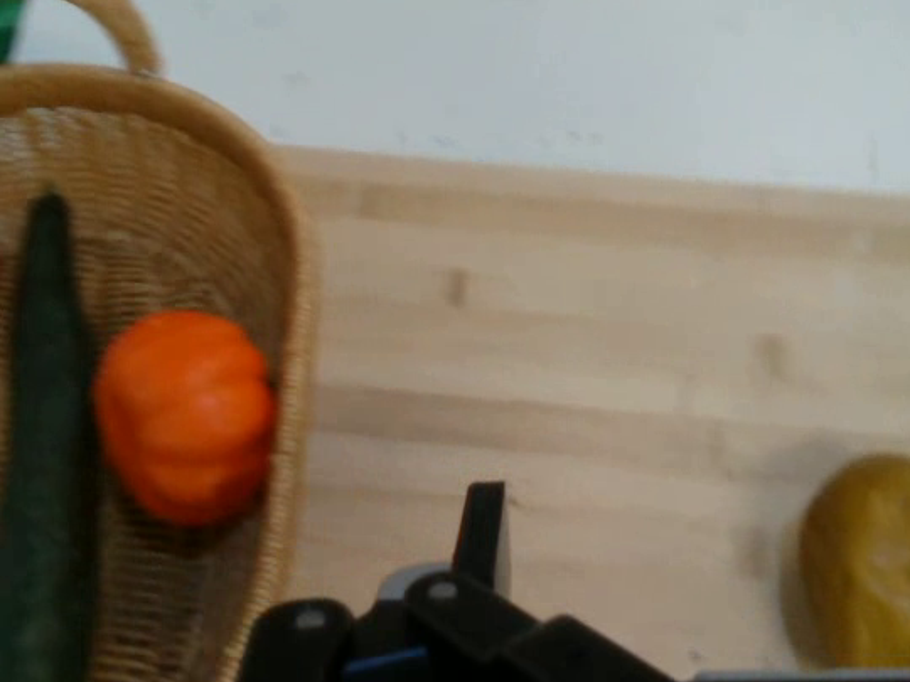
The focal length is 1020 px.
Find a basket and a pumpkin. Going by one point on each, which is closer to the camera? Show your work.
Basket: at (189, 223), depth ≈ 48.4 cm
Pumpkin: at (181, 391), depth ≈ 36.9 cm
Depths: 36.9 < 48.4
Closer: pumpkin
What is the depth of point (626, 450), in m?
0.45
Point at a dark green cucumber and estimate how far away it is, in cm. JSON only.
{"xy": [51, 477], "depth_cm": 38.2}
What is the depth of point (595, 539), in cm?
42.7
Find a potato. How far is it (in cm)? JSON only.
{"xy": [893, 603], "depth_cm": 36.2}
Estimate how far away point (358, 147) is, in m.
0.56
